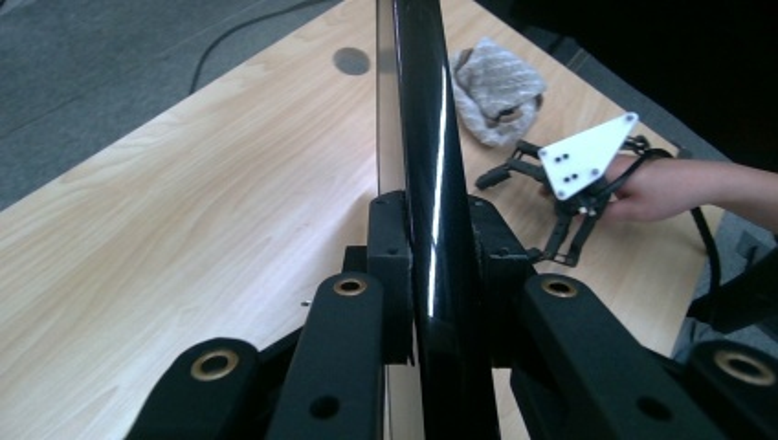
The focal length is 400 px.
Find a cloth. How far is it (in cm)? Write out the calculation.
Pixel: (498, 85)
Endpoints: (455, 53), (529, 127)
Span in pixels = √((529 − 455)² + (127 − 53)²) = 105 px
Actual span ≈ 12.5 cm
Depth = focal length × actual span / span in pixels = 400 × 12.5 / 105 = 47.6 cm
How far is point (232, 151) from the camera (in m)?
0.432
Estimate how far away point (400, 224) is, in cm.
9.5
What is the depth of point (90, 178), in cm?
38.9
